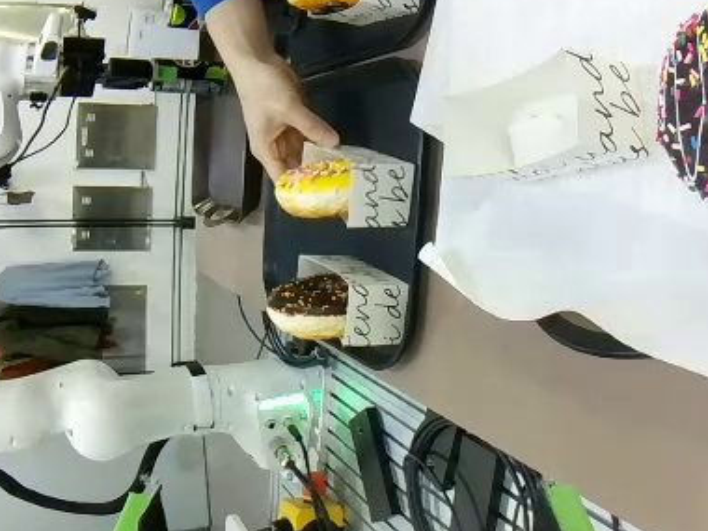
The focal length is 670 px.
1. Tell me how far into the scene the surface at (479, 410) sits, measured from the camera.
46.4 cm
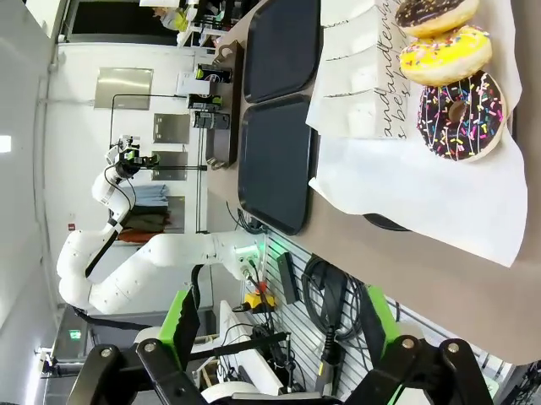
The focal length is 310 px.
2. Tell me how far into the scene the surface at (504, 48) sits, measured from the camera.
19.3 cm
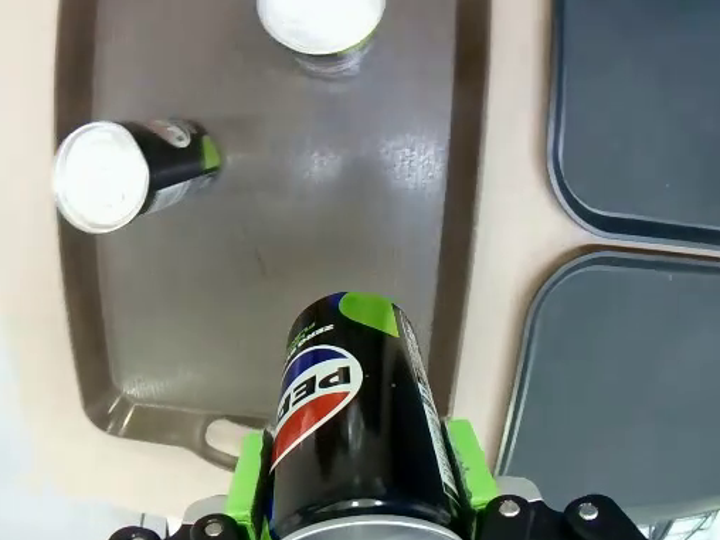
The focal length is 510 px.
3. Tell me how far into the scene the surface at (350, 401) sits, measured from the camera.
14.4 cm
